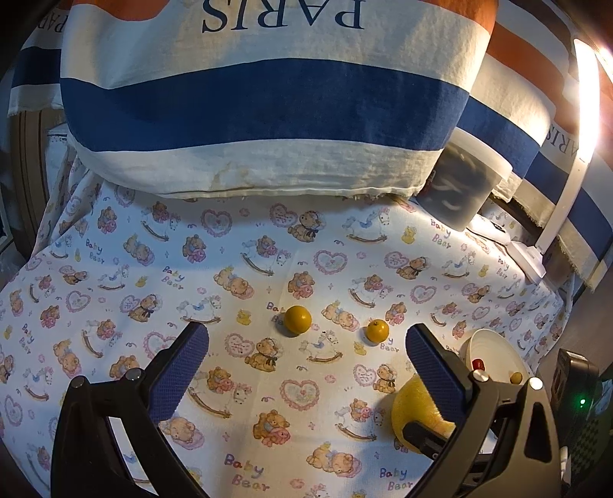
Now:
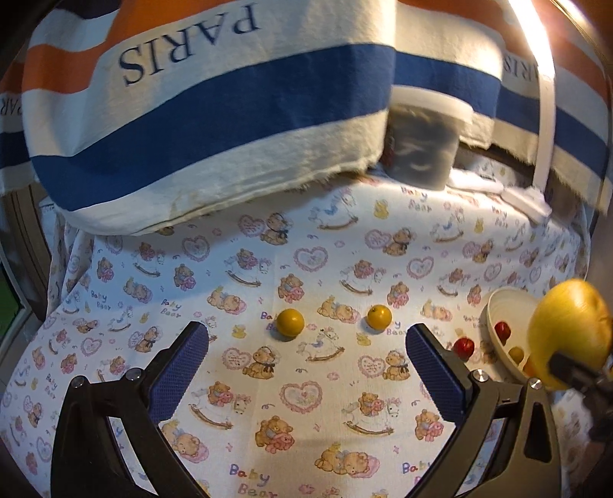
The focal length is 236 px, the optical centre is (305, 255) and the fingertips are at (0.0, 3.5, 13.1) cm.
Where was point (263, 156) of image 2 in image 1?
[328, 157]
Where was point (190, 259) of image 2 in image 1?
[206, 232]
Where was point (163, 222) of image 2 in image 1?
[199, 192]
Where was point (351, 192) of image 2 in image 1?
[388, 212]
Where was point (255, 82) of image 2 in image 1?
[342, 80]
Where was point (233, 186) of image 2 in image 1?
[289, 176]
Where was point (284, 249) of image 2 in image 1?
[308, 247]
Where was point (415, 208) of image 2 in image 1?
[437, 241]
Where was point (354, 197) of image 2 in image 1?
[390, 218]
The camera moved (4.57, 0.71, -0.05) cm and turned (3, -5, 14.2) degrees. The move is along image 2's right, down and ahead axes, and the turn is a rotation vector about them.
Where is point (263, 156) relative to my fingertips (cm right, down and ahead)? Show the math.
In image 1: (328, 157)
Lens distortion: small
Without the rotation = (328, 157) rotated by (-3, 5, -14.2) degrees = (325, 165)
Shift in x = 325 − 263 = 62 px
Pixels from centre = 325 − 305 = 20 px
Depth = (focal length × move right − pixels from centre × move ahead) ÷ shift = (236 × 4.57 − 20 × (-0.05)) ÷ 62 = (1078.52 − (-1)) ÷ 62 = 1079.52 ÷ 62 = 17.4 cm
Right of the camera ≈ -3.3 cm
Down from the camera ≈ -7.9 cm
From the fingertips = (right, down, depth) − fingertips = (-3.3, -7.9, 17.4) − (0.0, 3.5, 13.1) = (-3.3, -11.4, 4.3) cm
Would closing now pinch that exact spot? no
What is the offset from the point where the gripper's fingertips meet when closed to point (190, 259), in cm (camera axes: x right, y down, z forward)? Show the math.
In image 1: (206, 232)
Lens distortion: too large to triangulate
Depth by eye ≈ 25.4 cm
Right of the camera ≈ -13.5 cm
Down from the camera ≈ 0.5 cm
From the fingertips = (right, down, depth) − fingertips = (-13.5, 0.5, 25.4) − (0.0, 3.5, 13.1) = (-13.5, -3.0, 12.3) cm
Would closing now pinch that exact spot? no
